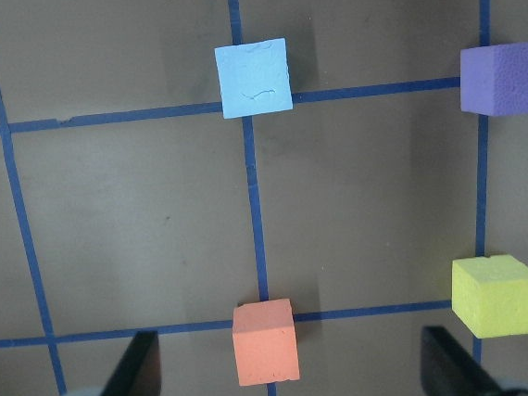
(1) Is the orange cube located at [265, 344] inside 50 cm of the manipulator's finger tips?
(A) No
(B) Yes
Solution: (B)
